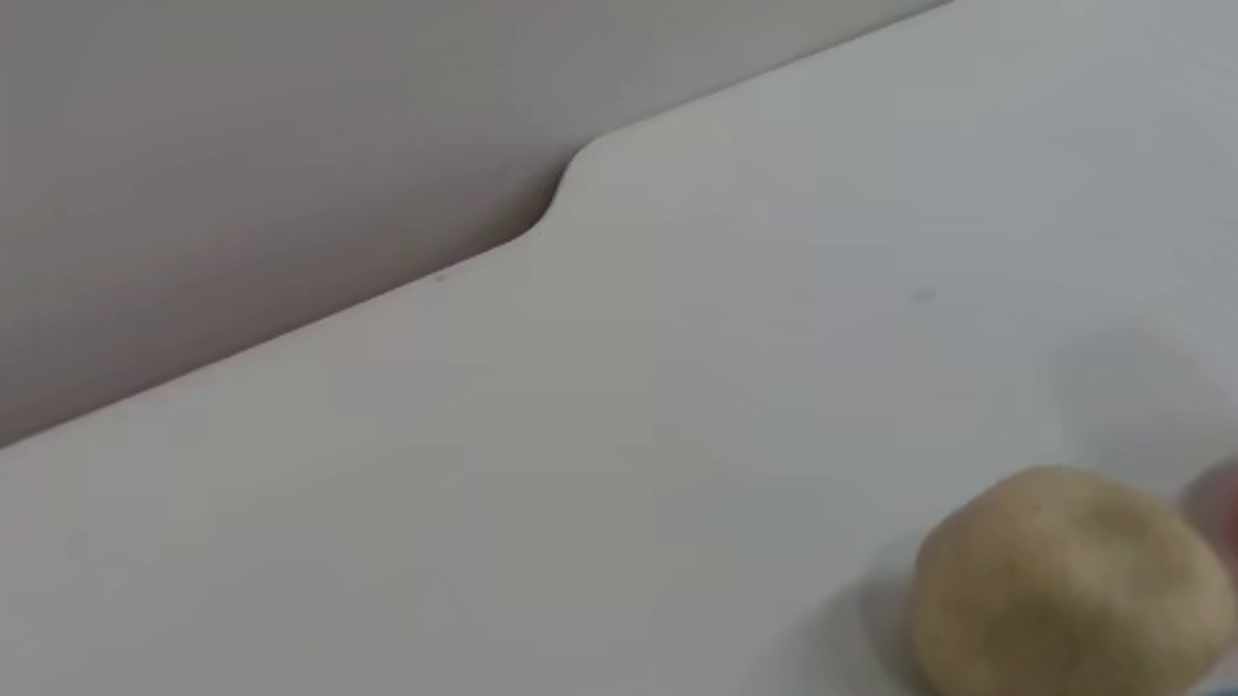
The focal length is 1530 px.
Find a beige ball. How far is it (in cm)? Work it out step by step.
Location: (1070, 603)
Opposite edges: (932, 694), (1188, 524)
Size in the image = √((1188 - 932)² + (694 - 524)²) = 307 px
Real size ≈ 6.1 cm
Distance = focal length · real size / size in the image = 1530 · 6.1 / 307 = 30.4 cm
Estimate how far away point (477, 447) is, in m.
0.361
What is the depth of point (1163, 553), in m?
0.308
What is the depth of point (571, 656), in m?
0.322
